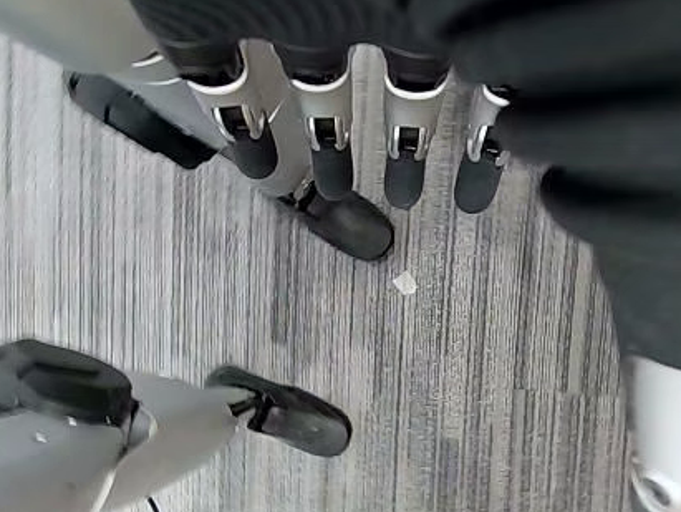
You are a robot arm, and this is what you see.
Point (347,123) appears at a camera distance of 17.0 cm.
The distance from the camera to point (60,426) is 27.2 cm.
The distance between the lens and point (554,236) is 56.6 cm.
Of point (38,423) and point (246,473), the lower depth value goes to point (38,423).
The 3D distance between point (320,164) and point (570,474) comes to 51.3 cm.
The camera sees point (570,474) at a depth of 54.1 cm.
